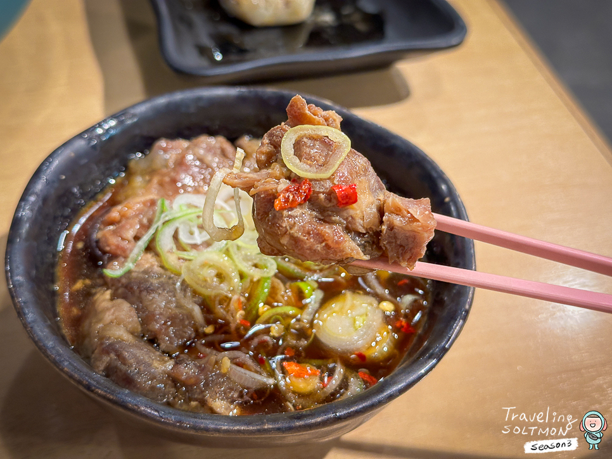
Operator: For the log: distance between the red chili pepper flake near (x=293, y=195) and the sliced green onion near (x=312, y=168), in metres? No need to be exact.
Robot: ~0.01 metres
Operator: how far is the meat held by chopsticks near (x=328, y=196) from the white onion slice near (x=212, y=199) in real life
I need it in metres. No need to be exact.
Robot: ~0.04 metres
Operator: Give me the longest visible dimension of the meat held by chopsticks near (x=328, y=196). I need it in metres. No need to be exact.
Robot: ~0.05 metres
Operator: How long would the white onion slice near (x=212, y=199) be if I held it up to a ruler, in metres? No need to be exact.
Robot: ~0.03 metres
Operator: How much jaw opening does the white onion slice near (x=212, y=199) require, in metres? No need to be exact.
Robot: ~0.01 metres
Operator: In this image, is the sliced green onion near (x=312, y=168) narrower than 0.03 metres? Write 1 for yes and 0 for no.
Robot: 1
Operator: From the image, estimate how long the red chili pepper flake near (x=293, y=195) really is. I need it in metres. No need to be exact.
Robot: ~0.01 metres
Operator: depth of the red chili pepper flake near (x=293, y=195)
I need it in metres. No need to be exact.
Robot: ~0.16 metres
